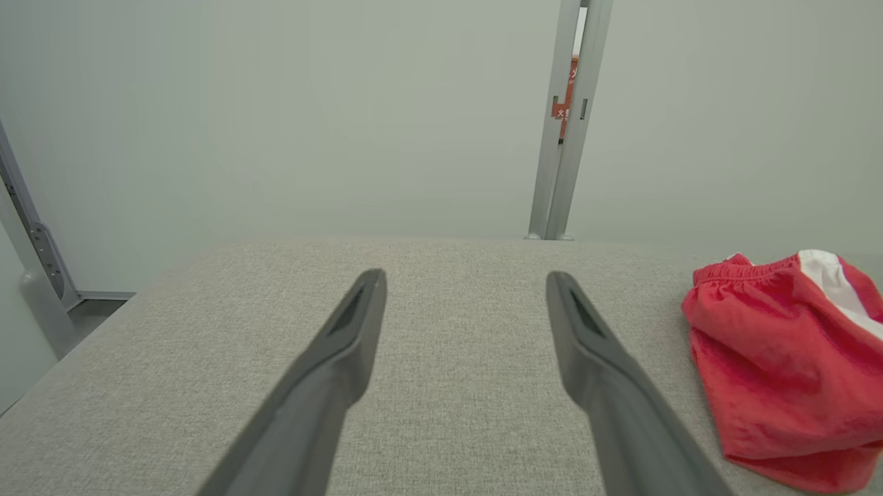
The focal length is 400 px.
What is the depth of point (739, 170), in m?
0.764
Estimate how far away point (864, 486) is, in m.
0.212
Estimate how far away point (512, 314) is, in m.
0.342
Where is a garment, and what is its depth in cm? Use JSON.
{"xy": [826, 380], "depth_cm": 20.0}
